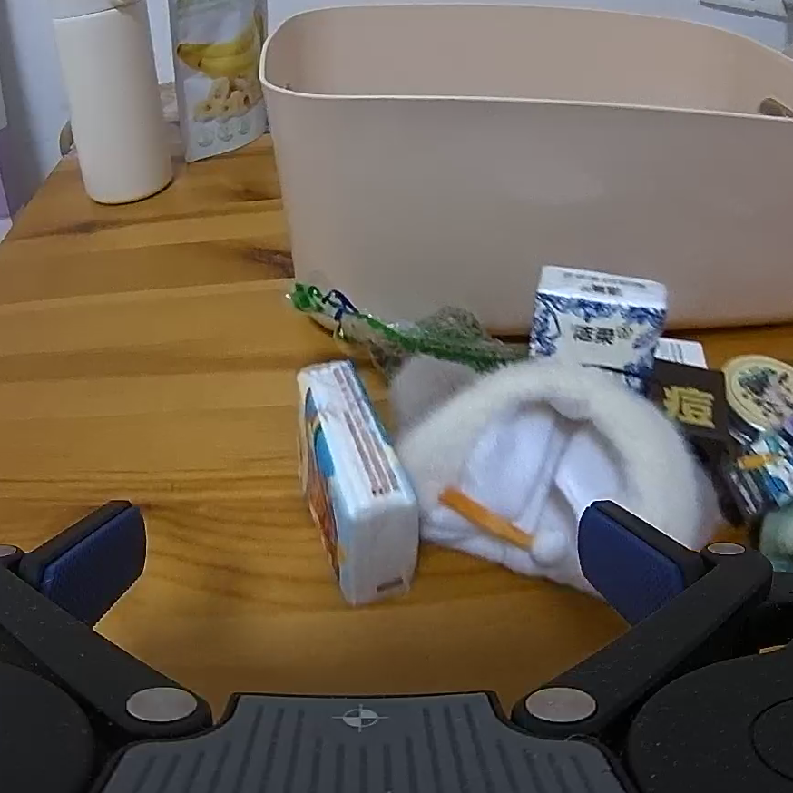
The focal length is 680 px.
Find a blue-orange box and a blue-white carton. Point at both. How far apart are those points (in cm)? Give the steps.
Blue-orange box: at (355, 487), depth ≈ 18.8 cm
Blue-white carton: at (595, 315), depth ≈ 22.8 cm
Gap in the image plane ≈ 9.8 cm
Depth gap = 22.8 - 18.8 = 4.0 cm
Distance = sqrt(gap in the image plane^2 + depth gap^2) = sqrt(9.8^2 + 4.0^2) = 10.6 cm
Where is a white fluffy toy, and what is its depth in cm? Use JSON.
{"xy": [546, 450], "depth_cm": 20.4}
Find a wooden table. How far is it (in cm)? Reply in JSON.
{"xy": [112, 369], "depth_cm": 30.6}
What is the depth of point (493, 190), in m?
0.249
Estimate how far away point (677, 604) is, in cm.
7.9
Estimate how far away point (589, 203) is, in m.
0.252
